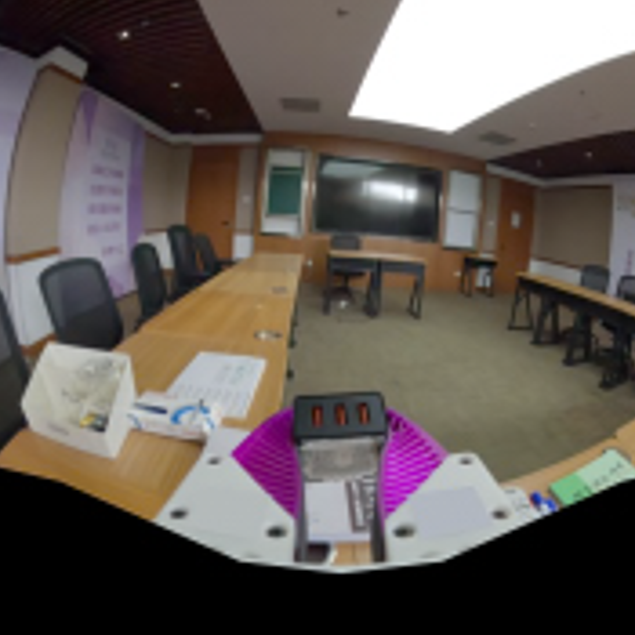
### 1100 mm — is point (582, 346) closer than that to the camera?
no

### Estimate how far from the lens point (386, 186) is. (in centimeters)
514.9 cm

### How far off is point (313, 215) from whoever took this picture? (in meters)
5.227 m

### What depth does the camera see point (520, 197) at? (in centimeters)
542.9 cm

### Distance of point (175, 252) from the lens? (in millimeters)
2200 mm

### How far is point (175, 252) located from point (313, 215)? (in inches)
134.9 in

